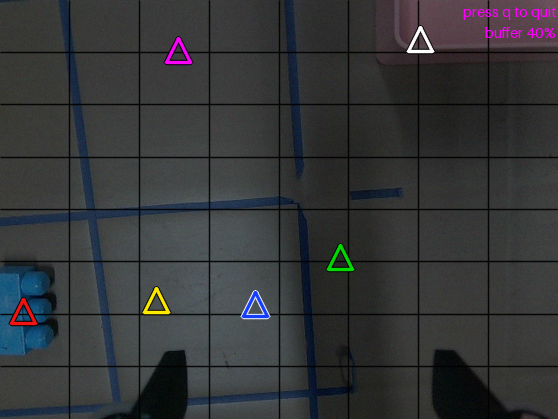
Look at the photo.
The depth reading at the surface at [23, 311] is 44.9 cm.
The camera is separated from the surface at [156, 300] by 47.8 cm.
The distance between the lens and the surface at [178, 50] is 44.0 cm.
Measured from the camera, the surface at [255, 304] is 47.9 cm away.
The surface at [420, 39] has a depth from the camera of 43.8 cm.
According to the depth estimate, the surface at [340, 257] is 47.3 cm from the camera.
